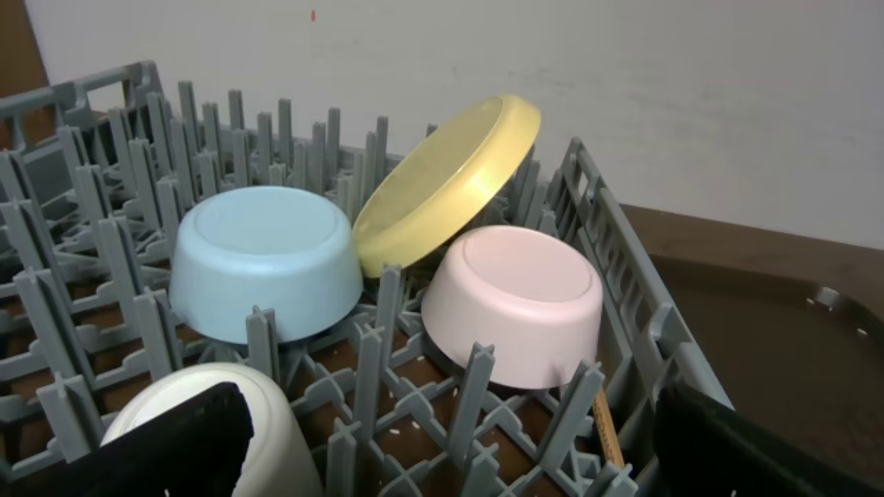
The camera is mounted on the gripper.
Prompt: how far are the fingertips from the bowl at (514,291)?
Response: Around 6.3 in to the bowl at (514,291).

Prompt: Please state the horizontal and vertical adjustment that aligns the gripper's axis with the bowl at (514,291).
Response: It's 1.5 in right and 2.3 in down.

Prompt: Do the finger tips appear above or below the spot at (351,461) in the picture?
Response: The finger tips appear above the spot at (351,461) in the picture.

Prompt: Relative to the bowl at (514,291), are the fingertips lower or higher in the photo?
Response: The fingertips are lower in the photo.

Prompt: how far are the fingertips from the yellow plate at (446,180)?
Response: Around 8.0 in to the yellow plate at (446,180).

